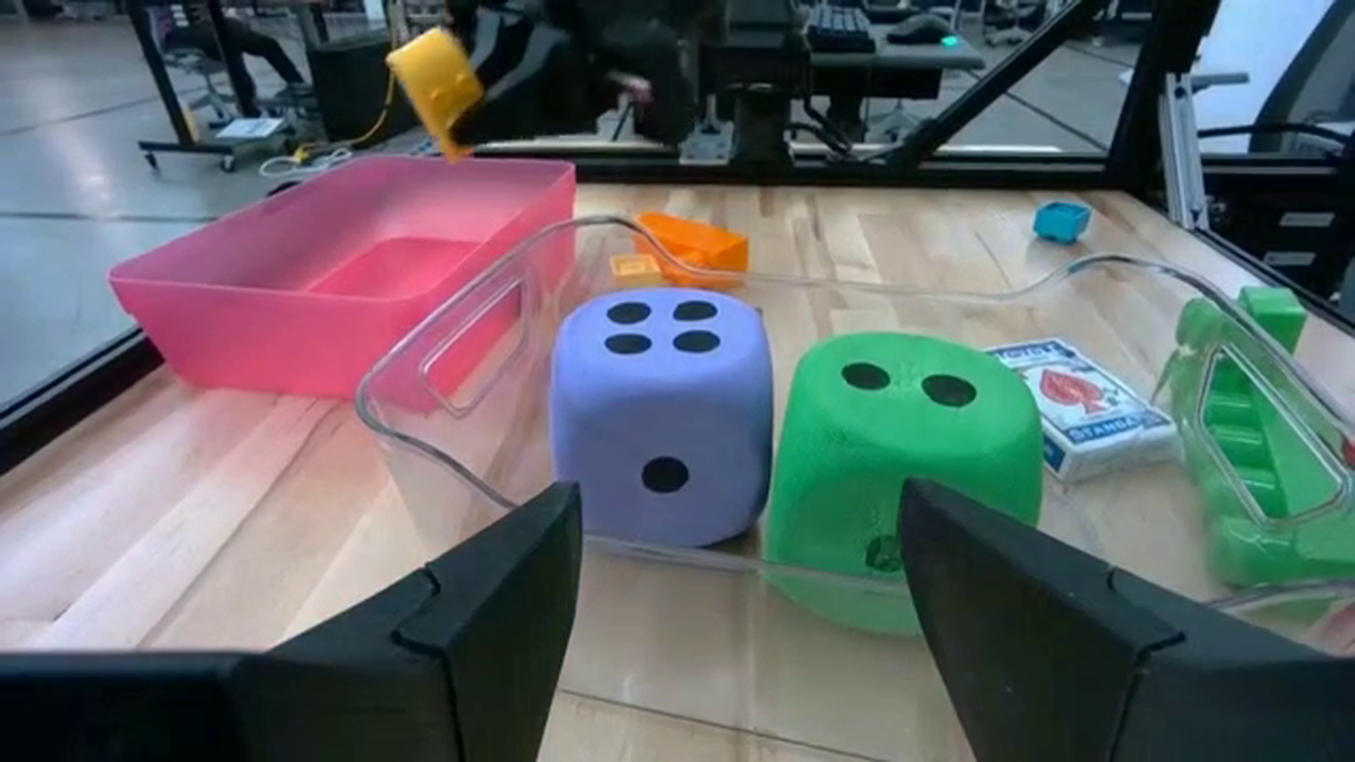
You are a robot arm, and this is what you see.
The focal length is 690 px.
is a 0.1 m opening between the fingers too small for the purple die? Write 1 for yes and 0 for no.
0
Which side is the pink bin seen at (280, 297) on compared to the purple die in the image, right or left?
left
